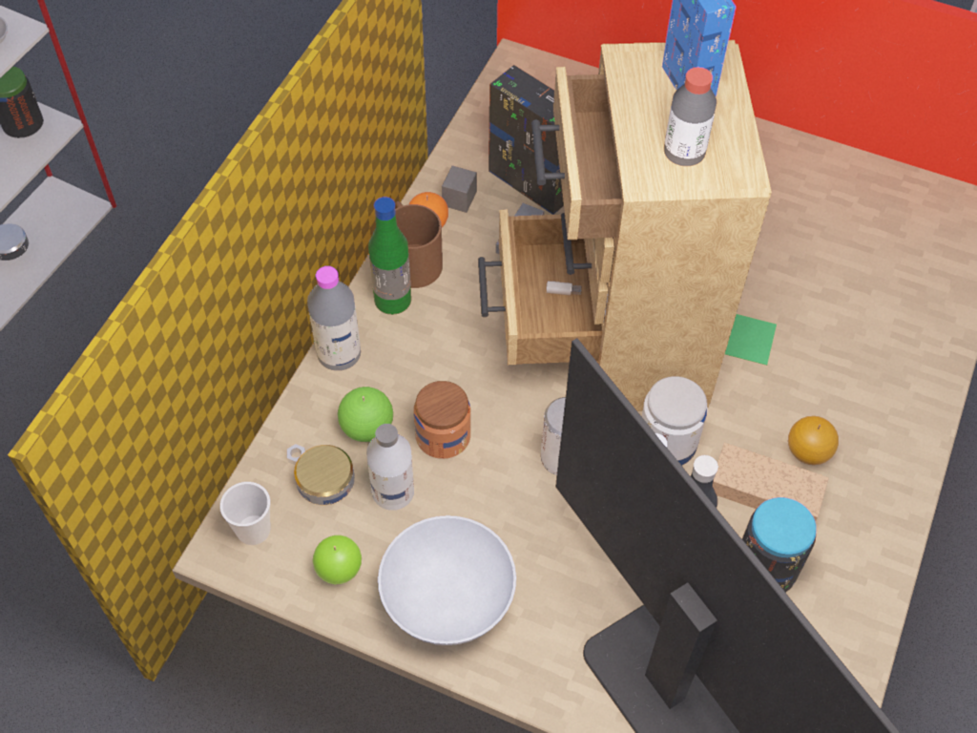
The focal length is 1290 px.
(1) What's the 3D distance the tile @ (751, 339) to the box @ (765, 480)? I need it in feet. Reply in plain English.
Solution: Roughly 0.9 ft.
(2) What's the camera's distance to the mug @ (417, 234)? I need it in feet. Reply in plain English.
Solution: It's about 6.9 ft away.
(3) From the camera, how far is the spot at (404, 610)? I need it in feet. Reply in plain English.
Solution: Its depth is about 5.8 ft.
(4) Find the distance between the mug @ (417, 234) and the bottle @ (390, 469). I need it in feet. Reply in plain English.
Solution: ~1.6 ft
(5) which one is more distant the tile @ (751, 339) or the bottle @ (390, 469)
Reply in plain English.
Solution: The tile lies farther out.
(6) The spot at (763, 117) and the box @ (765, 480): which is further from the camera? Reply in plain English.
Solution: The spot at (763, 117) is the farther one.
